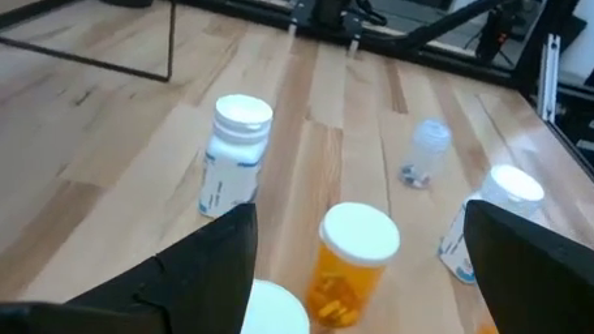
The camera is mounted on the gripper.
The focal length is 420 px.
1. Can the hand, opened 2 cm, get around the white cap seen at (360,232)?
nope
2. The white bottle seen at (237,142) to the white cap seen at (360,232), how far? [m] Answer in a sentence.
The actual distance between the white bottle seen at (237,142) and the white cap seen at (360,232) is close to 0.101 m.
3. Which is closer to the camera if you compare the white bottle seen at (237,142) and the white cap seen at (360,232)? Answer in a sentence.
Comparing the white bottle seen at (237,142) with the white cap seen at (360,232), the nearer to the camera is the white cap.
